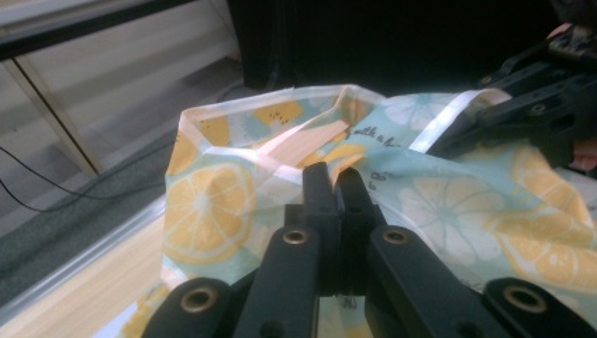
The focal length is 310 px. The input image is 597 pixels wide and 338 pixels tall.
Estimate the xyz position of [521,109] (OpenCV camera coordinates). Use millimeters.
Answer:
(131, -35, 179)

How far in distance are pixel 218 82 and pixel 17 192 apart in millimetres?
1130

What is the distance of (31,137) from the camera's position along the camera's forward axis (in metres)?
1.150

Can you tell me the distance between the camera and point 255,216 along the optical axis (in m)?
0.161

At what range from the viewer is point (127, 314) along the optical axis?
342 mm

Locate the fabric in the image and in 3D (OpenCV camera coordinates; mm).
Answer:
(420, 182), at (53, 6, 133)

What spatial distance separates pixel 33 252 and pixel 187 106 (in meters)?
0.967

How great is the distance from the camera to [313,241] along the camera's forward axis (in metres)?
0.071

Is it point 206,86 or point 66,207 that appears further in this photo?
point 206,86

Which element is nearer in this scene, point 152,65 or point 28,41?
point 28,41

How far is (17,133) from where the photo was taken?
1.110 metres

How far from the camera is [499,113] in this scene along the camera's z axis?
18.0 centimetres

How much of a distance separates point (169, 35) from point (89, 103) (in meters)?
0.441

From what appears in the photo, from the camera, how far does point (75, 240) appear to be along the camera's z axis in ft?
3.795

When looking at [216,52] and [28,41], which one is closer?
[28,41]

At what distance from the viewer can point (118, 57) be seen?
1.243 meters

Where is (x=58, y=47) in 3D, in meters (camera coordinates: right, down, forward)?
(-0.863, -0.438, 1.088)

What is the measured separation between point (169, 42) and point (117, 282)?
1.251m
